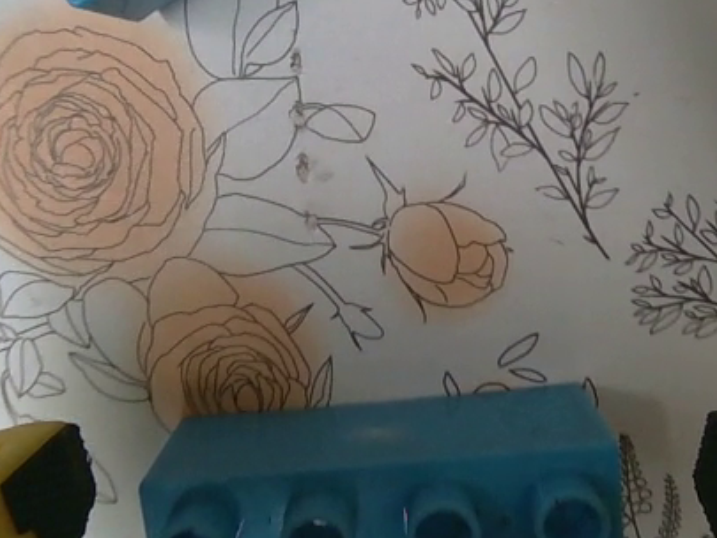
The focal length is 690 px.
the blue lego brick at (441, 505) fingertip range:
1 centimetre
